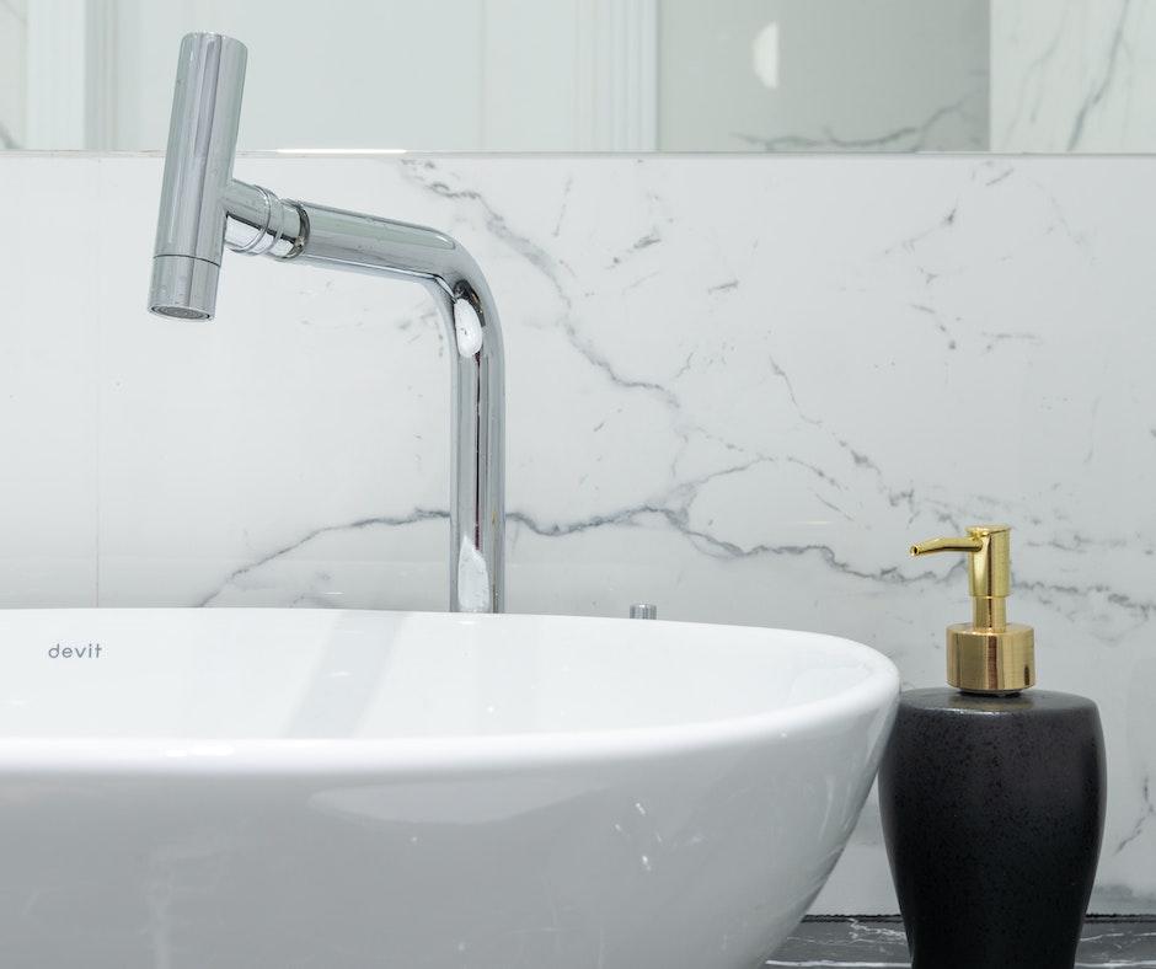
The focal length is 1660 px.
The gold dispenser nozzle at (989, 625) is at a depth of 613 millimetres.
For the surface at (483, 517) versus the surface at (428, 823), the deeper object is the surface at (483, 517).
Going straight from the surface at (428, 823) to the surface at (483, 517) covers 267 millimetres.
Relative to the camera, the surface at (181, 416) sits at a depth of 751 millimetres.
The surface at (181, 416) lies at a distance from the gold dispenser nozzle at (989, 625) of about 368 millimetres.
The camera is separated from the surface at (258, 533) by 747 millimetres.
